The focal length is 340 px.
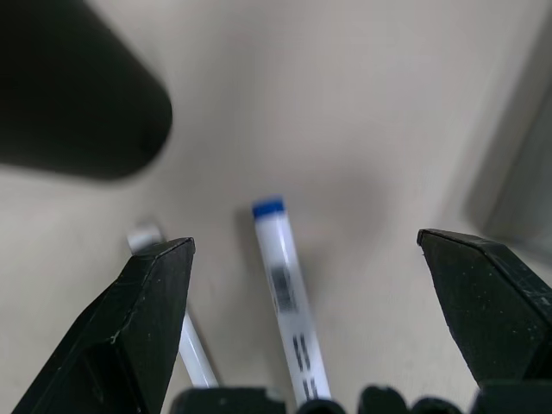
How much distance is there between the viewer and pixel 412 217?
141 millimetres

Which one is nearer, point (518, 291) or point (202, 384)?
point (518, 291)

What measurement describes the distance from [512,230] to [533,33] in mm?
83

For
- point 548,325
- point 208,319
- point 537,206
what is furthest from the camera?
point 208,319

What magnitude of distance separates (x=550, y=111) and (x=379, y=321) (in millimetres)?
107

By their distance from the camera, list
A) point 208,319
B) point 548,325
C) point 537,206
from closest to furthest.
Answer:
point 548,325, point 537,206, point 208,319

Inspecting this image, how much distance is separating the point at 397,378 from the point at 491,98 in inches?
4.77

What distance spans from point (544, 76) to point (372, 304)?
0.383ft

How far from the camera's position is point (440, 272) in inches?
3.71

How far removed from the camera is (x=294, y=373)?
0.460 feet

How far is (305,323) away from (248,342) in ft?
0.098

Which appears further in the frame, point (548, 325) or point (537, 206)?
point (537, 206)

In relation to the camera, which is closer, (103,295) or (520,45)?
(103,295)

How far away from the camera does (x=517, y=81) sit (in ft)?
0.454

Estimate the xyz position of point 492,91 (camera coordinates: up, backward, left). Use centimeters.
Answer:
(4.9, -14.0, -9.0)

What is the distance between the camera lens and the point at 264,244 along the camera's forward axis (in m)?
0.146

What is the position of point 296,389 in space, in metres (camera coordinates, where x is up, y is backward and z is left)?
(-0.075, -0.140, -0.008)

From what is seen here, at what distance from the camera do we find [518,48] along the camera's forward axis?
140 millimetres

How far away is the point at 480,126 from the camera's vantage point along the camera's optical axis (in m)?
0.139

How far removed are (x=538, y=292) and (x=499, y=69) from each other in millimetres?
116

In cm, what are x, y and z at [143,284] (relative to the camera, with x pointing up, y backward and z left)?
(-1.5, -6.8, 2.7)

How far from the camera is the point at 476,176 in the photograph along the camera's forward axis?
0.446ft

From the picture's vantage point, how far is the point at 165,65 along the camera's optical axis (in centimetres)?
17.3
